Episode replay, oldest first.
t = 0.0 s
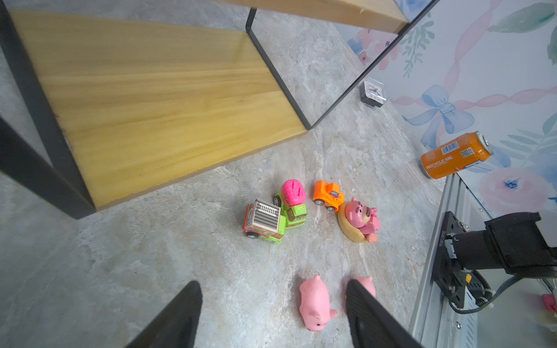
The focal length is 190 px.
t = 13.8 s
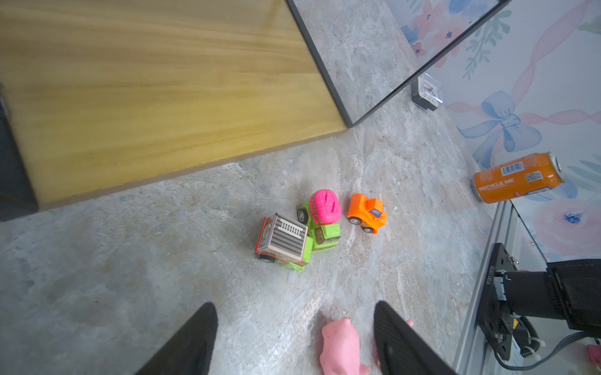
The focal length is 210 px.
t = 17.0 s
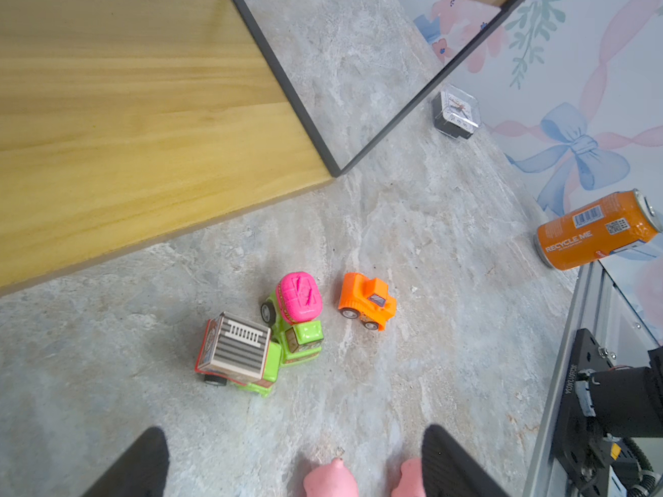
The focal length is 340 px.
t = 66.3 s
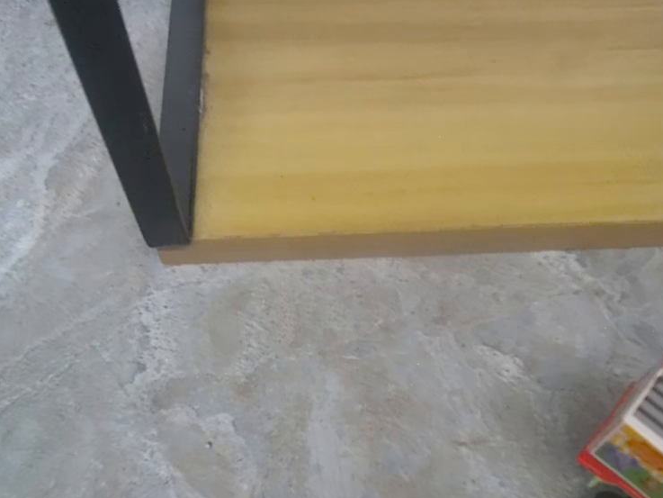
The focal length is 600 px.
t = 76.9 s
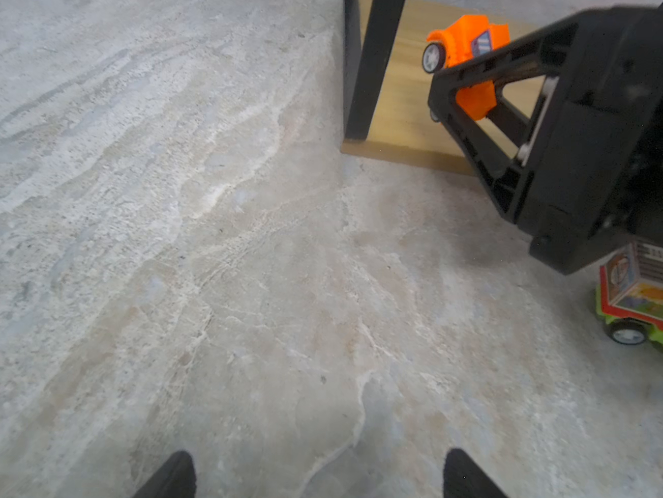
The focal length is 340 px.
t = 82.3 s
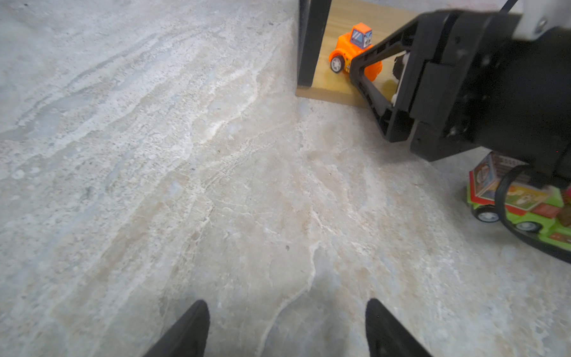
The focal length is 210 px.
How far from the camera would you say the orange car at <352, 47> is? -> about 0.189 metres
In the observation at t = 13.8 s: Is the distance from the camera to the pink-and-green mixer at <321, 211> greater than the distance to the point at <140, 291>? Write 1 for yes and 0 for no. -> 1
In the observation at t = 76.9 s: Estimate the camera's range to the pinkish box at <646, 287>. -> about 0.144 metres
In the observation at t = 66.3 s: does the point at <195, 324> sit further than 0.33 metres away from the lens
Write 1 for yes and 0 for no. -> 0
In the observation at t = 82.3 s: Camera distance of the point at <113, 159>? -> about 0.140 metres
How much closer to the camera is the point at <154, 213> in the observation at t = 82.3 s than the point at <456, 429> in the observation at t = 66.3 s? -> 0.034 metres
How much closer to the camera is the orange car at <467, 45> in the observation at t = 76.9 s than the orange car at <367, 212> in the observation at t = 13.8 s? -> 0.057 metres
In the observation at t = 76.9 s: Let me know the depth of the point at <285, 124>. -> about 0.212 metres
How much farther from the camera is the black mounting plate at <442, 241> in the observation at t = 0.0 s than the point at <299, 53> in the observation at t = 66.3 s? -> 0.156 metres
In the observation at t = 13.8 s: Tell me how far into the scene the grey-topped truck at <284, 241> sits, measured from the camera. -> about 0.151 metres
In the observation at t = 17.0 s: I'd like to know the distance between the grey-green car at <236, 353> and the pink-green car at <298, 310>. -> about 0.047 metres
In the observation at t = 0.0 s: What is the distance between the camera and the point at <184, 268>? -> about 0.178 metres
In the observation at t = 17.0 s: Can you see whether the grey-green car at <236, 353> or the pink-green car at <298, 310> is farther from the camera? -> the pink-green car
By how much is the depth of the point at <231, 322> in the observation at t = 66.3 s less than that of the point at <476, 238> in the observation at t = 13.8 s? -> 0.211 metres
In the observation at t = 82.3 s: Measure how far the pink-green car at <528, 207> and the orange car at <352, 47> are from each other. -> about 0.163 metres
